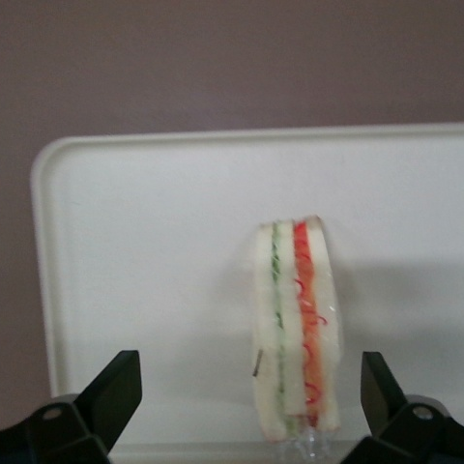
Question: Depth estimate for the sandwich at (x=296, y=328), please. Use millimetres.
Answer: Approximately 233 millimetres

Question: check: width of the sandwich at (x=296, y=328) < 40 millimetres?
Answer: Nope

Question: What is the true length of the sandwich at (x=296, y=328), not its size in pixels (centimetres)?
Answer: Approximately 14.6 centimetres

